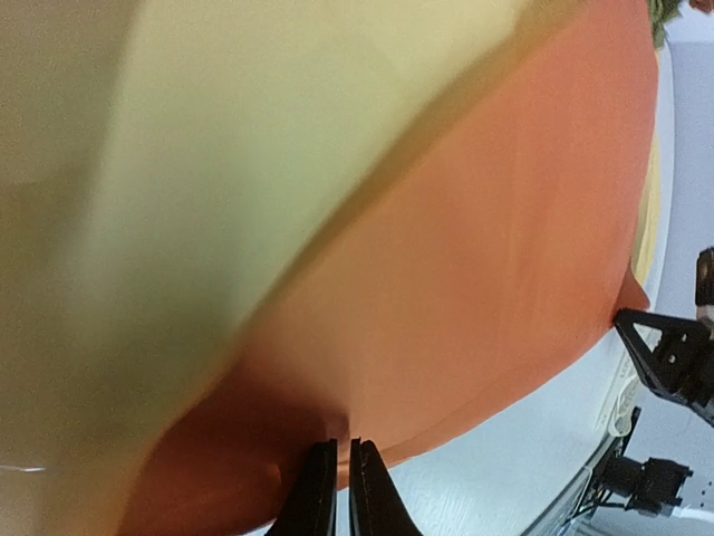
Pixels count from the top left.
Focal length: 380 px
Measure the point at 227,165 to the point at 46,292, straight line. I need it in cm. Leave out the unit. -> 4.1
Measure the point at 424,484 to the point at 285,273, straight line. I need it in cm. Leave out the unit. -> 11.3
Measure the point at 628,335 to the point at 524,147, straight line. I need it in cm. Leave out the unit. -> 24.0
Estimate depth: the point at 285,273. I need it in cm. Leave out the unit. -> 7.9
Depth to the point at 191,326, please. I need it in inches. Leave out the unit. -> 2.7
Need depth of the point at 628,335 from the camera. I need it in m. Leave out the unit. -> 0.258
